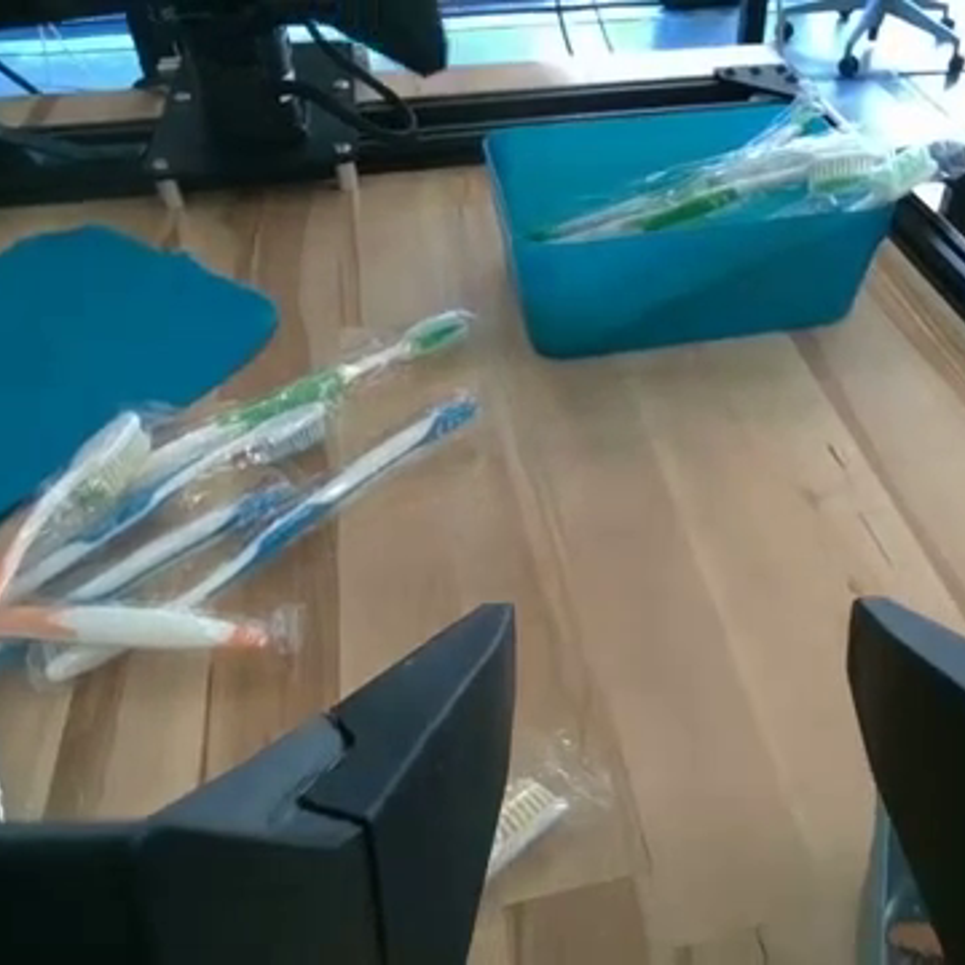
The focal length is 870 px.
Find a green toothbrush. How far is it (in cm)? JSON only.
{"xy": [440, 333], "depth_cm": 42.8}
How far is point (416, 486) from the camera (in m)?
0.361
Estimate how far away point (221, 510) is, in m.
0.339
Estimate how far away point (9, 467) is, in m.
0.361
